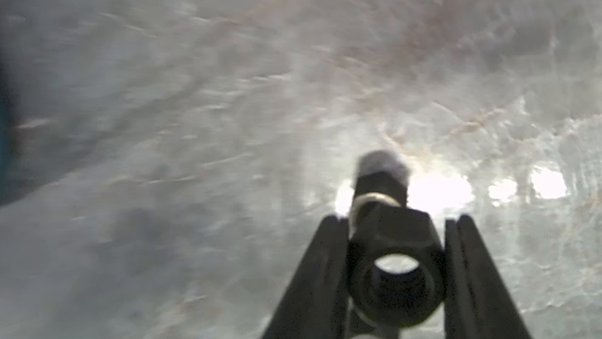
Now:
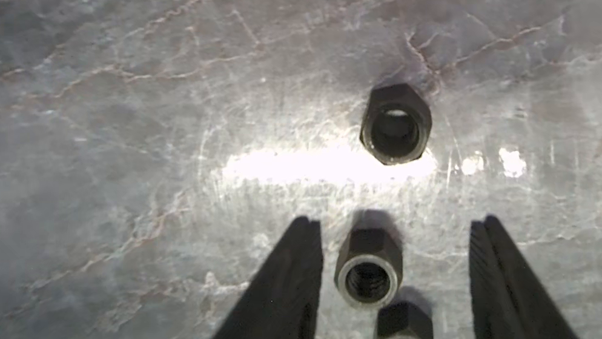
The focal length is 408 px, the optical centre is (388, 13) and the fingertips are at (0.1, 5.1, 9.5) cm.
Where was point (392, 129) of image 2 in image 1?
[376, 212]
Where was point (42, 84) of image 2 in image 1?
[71, 194]
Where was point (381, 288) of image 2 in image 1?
out of view
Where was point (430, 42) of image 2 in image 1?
[402, 131]
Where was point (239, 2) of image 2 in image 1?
[230, 110]
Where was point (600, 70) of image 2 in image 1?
[566, 144]
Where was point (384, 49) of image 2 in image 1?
[361, 140]
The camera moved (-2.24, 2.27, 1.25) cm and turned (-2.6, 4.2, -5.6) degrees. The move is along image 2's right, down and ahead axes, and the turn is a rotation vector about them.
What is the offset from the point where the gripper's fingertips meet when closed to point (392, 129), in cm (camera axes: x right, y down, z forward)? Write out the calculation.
In image 1: (376, 212)
Lens distortion: small
Without the rotation = (376, 212) rotated by (2.6, -4.2, 5.6) degrees = (328, 187)
Disparity in x = 328 - 392 = -64 px
Pixels from centre = 328 - 388 = -60 px
Depth = (focal length * move right - pixels from centre * move ahead) / disparity = (408 * (-2.24) - (-60) * 1.25) / (-64) = (-913.92 - (-75)) / (-64) = -838.92 / (-64) = 13.1 cm
Right of the camera ≈ 0.1 cm
Down from the camera ≈ 3.5 cm
Offset = (right, down, depth) - fingertips = (0.1, 3.5, 13.1) - (0.1, 5.1, 9.5) = (0.0, -1.6, 3.6) cm
Between the fingers? no
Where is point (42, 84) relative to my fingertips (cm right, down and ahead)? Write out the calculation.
In image 1: (71, 194)
Lens distortion: small, but non-square pixels can throw off triangulation
Estimated depth ≈ 13.4 cm
Right of the camera ≈ -11.5 cm
Down from the camera ≈ 2.2 cm
Offset = (right, down, depth) - fingertips = (-11.5, 2.2, 13.4) - (0.1, 5.1, 9.5) = (-11.6, -2.9, 3.9) cm
Between the fingers? no
